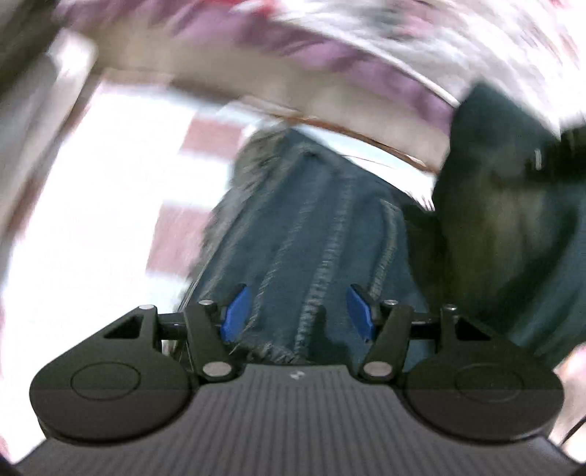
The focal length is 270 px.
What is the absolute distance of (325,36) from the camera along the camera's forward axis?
26.3cm

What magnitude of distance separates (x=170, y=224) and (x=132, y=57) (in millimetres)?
263

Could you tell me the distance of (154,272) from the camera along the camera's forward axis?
203mm

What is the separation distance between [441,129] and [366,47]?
7.04 inches

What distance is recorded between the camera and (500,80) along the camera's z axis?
265 mm

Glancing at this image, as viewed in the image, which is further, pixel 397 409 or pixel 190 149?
pixel 190 149

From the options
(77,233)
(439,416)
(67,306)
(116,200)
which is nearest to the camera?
(439,416)

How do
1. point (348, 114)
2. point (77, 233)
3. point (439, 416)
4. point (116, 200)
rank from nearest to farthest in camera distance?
point (439, 416)
point (77, 233)
point (116, 200)
point (348, 114)

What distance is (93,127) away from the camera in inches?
9.36

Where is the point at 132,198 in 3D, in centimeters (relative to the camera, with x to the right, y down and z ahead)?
(-15.2, -2.7, 22.3)

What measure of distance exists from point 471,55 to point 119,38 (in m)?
0.463

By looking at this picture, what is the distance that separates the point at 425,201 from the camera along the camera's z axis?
0.387m

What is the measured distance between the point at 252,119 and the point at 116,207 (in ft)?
0.659

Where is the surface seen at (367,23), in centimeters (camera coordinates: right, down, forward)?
(8.2, -23.3, 24.4)

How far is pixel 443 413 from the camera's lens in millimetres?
43

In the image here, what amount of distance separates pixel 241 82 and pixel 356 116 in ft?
0.552

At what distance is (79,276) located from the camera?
0.172m

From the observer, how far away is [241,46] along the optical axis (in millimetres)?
279

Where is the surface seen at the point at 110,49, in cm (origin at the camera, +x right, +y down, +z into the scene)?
(-25.8, -24.8, 25.5)

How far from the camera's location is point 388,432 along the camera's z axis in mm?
41

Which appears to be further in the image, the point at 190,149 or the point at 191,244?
the point at 190,149

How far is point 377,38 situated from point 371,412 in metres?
0.345

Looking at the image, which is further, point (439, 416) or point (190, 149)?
point (190, 149)
